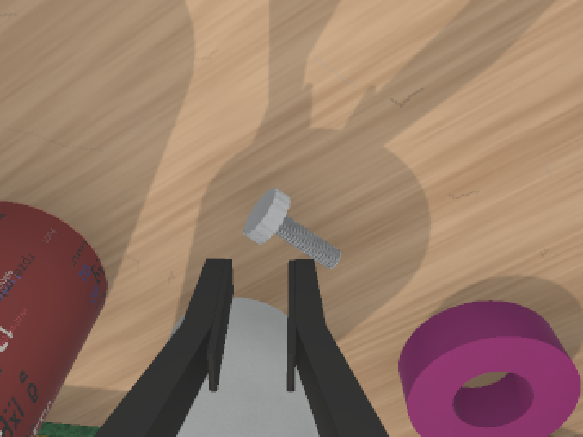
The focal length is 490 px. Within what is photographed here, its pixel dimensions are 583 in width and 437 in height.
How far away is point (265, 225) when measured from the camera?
0.16m

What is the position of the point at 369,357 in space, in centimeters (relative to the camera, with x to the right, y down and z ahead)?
(3.4, 5.8, 21.8)

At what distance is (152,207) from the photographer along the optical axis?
180 millimetres

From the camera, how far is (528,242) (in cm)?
18.5

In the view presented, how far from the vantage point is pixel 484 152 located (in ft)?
0.54

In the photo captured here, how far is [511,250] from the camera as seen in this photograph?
187 millimetres

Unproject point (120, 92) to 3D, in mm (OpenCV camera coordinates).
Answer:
(-56, -41, 156)

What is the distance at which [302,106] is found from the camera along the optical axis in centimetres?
15.7

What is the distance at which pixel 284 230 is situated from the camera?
169 mm

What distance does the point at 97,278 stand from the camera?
183 millimetres
